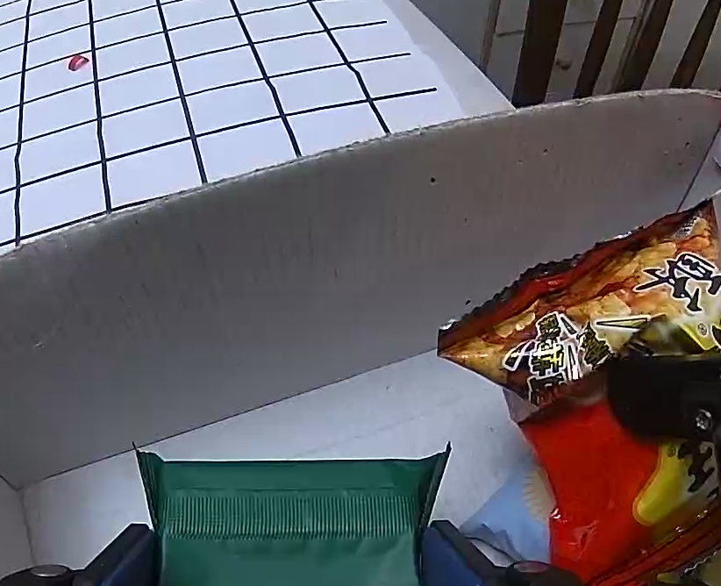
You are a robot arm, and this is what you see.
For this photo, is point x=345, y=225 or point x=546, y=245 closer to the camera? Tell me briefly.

Looks like point x=345, y=225.

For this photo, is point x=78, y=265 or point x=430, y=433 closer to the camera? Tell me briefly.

Looks like point x=78, y=265.

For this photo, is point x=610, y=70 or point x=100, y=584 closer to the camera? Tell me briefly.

Looks like point x=100, y=584.

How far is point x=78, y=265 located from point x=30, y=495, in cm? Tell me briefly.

Around 11.3 centimeters.

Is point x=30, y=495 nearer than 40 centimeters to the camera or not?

yes

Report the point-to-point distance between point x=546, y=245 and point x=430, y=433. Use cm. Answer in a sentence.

I'd say 8.0 centimeters.

